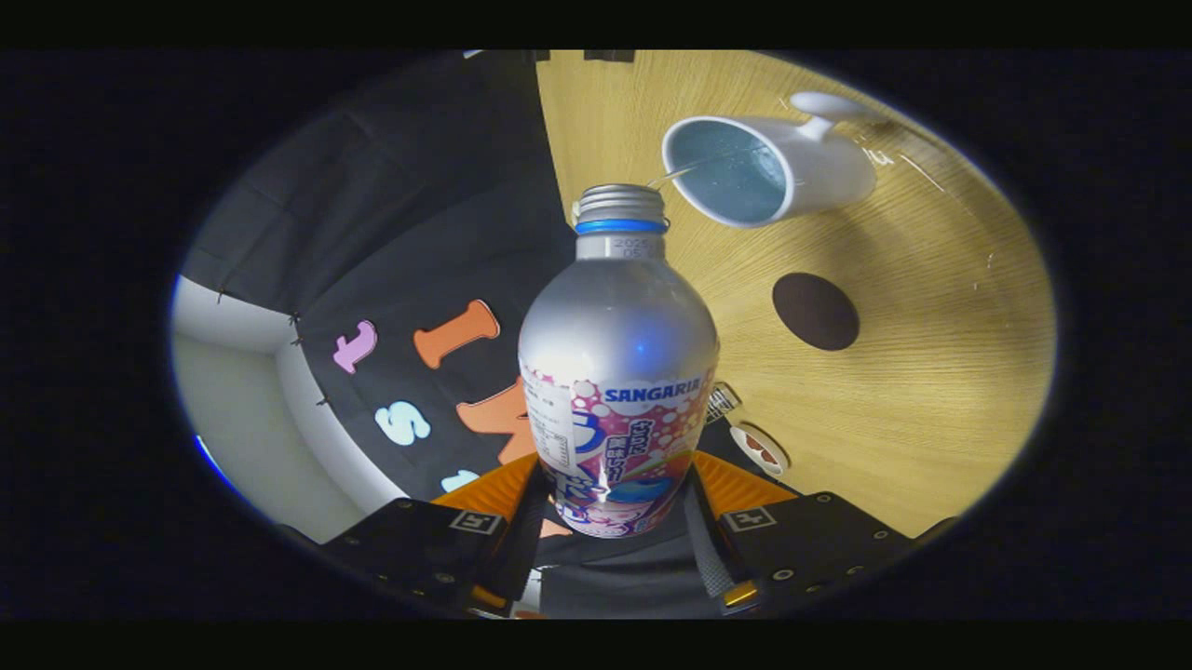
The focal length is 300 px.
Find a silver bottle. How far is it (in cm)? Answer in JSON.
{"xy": [618, 345], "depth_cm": 7.4}
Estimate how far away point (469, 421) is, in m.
0.740
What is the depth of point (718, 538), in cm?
6.7
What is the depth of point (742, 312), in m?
0.305
